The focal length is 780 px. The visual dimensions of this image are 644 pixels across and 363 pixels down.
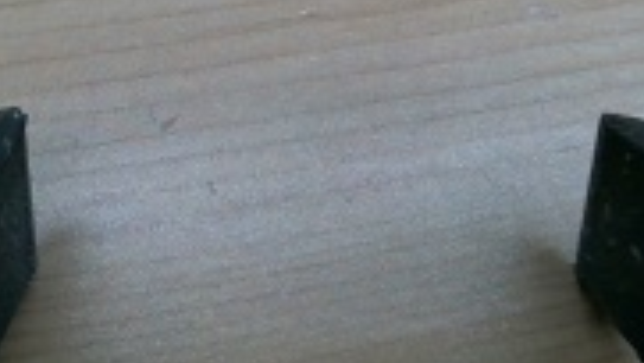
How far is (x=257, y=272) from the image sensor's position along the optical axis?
0.105 meters

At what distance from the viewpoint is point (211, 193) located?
108 mm

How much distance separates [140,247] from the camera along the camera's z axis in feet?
0.341

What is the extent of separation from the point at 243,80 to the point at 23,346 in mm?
49

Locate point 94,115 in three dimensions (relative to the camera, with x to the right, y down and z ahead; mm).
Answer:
(-34, -10, 111)

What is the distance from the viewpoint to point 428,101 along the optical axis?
11.8 cm

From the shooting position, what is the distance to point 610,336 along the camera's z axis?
0.350 ft

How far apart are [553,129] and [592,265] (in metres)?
0.025

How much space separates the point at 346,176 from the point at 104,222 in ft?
0.114

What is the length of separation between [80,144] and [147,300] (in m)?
0.026

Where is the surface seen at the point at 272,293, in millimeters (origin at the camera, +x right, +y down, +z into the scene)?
(-7, 15, 104)

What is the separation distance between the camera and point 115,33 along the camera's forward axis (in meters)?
0.117

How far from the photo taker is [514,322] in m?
0.106

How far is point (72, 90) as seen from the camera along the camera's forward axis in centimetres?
11.3

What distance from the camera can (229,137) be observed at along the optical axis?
0.369 feet

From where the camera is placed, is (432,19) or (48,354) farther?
(432,19)

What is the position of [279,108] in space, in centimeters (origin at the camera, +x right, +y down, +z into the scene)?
(-0.7, -1.1, 11.5)

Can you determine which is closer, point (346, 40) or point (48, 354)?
point (48, 354)

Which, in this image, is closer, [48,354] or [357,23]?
[48,354]
